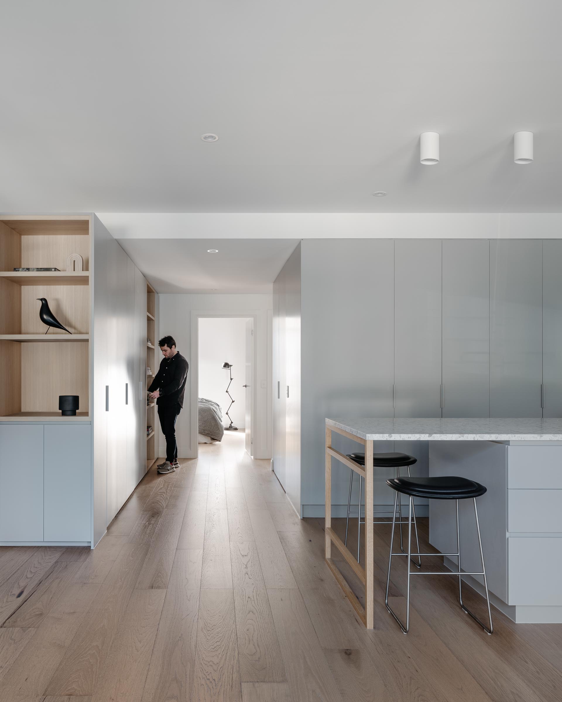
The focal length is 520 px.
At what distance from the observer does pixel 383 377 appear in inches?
170

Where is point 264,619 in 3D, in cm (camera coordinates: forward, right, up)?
(249, -8, -128)

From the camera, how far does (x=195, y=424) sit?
7.04m

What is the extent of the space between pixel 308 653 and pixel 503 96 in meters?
2.65

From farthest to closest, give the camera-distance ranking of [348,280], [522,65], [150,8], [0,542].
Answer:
[348,280] → [0,542] → [522,65] → [150,8]

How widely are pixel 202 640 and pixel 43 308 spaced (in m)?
2.51

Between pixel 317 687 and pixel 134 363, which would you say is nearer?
pixel 317 687

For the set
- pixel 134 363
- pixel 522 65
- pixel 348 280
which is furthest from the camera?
pixel 134 363

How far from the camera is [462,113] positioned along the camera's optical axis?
2.64 metres

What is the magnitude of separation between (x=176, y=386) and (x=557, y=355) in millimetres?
4082

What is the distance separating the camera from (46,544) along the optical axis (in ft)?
11.7

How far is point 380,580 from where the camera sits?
2.95m

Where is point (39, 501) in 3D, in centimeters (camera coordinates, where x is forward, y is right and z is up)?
(354, -163, -102)

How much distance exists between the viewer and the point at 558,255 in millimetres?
4461

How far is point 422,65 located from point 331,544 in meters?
2.83

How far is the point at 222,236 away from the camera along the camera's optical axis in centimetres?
433

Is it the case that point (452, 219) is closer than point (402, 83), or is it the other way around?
point (402, 83)

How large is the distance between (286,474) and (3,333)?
272 cm

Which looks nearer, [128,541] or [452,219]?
[128,541]

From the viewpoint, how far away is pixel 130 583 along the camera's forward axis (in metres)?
2.90

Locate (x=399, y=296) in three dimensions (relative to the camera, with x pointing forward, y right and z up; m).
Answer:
(4.35, 0.99, 0.45)

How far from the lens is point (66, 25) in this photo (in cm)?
195

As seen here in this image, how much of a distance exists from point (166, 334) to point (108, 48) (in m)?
5.20
